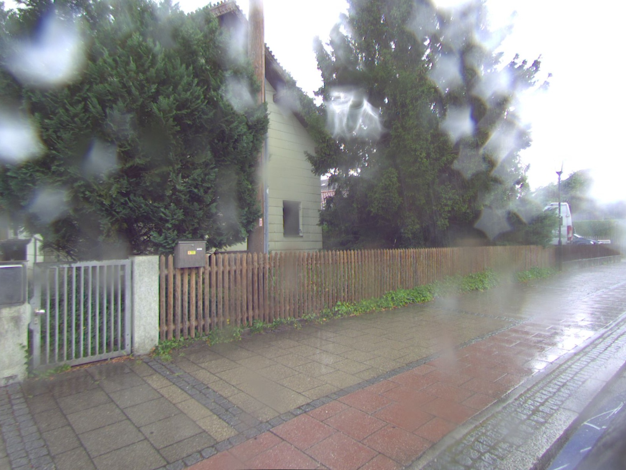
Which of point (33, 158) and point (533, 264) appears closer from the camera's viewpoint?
point (33, 158)

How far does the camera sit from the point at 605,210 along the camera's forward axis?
31.1 metres

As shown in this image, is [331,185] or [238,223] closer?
[238,223]

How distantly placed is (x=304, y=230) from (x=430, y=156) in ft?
17.1

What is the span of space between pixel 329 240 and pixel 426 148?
6858 mm

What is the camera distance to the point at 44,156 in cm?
391

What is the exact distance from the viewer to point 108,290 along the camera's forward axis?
4.99 meters

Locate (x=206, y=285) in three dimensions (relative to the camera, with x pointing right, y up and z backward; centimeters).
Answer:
(-136, -62, -488)

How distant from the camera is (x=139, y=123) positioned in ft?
13.8

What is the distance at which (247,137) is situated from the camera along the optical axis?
5154 mm

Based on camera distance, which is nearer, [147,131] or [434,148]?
[147,131]

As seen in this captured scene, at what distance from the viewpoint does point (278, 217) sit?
12361 mm

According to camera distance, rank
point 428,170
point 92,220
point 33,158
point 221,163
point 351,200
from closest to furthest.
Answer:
1. point 33,158
2. point 92,220
3. point 221,163
4. point 428,170
5. point 351,200

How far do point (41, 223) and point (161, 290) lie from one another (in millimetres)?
1724

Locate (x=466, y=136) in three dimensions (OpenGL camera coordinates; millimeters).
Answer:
(3833, 2377, -10029)

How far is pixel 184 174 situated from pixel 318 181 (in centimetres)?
934

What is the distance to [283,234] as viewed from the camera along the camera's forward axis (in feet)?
40.9

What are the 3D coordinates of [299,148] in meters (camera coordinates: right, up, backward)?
(-0.48, 2.81, -13.06)

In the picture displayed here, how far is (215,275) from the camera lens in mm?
4942

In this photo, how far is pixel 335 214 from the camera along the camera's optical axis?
11931 mm

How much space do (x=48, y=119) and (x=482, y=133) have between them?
30.8 feet

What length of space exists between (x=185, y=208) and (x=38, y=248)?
2.66m

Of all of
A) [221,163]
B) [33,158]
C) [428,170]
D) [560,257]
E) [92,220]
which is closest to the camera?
[33,158]
